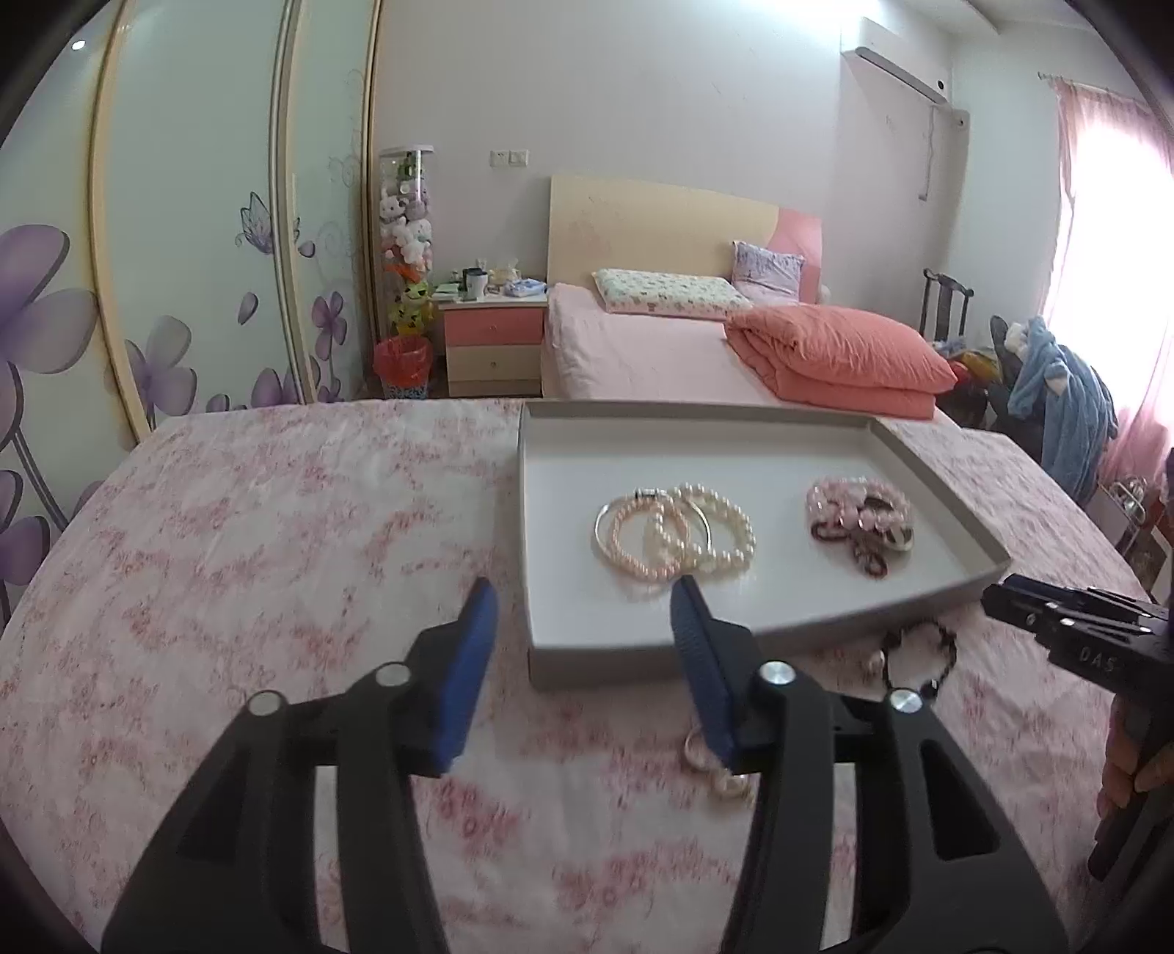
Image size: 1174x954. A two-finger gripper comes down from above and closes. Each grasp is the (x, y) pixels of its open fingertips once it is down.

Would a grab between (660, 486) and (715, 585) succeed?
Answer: Yes

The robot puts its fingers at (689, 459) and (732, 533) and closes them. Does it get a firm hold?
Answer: No

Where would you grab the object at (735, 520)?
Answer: [[646, 485], [704, 586]]

